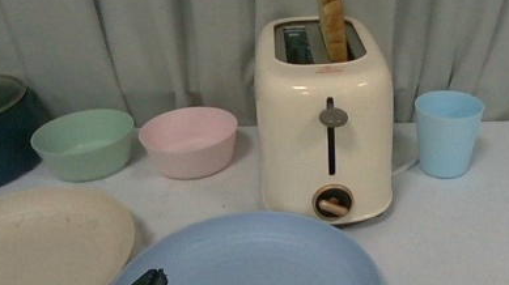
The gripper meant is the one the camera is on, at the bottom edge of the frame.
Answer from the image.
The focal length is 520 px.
end effector advance needed to reach the toaster located at (x=325, y=113) (centimetres) ... 33.3
